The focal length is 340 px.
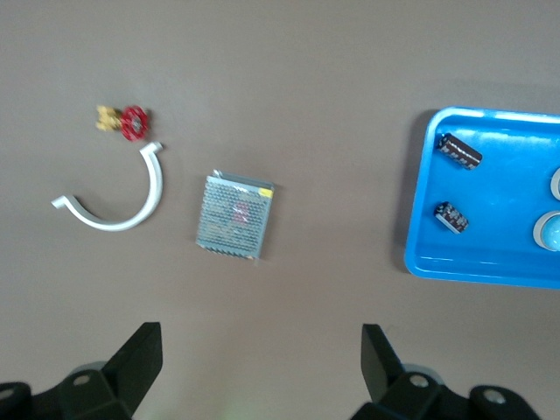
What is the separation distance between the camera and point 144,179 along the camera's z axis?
54.6 cm

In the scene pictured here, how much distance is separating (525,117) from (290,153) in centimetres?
34.2

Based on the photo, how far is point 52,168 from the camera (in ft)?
1.79

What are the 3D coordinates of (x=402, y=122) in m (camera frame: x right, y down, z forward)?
(0.183, -0.140, 0.515)

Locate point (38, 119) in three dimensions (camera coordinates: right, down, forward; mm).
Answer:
(-384, -148, 529)

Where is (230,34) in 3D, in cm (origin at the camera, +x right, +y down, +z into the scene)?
(-7.6, -26.2, 49.4)

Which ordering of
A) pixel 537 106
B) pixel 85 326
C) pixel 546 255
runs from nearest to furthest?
pixel 537 106 → pixel 546 255 → pixel 85 326

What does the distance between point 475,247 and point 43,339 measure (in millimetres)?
780

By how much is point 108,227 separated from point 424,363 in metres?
0.60

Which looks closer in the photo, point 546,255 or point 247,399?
point 546,255

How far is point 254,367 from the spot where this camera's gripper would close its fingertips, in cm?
50.7

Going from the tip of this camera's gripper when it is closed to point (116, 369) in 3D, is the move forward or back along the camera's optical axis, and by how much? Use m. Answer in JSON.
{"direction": "back", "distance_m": 0.049}

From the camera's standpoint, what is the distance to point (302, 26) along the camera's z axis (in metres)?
0.49

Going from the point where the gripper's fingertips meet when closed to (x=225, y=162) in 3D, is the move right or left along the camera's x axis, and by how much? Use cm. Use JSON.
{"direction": "left", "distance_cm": 8.0}

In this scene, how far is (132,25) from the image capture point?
1.622 ft

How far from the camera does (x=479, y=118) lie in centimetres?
48.5

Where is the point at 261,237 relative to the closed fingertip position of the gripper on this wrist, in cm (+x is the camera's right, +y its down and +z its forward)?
(-2.3, -2.6, 35.8)

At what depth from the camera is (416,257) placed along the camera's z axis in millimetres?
545

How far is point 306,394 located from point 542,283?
0.44m

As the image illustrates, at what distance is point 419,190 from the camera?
505 millimetres

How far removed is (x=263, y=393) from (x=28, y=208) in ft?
1.72

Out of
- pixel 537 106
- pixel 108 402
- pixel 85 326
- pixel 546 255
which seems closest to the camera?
pixel 108 402

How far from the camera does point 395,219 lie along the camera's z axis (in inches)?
21.64

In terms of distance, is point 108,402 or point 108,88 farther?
point 108,88

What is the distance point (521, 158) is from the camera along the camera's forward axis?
1.706 feet

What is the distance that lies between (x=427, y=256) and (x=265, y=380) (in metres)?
0.36

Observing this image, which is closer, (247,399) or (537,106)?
(537,106)
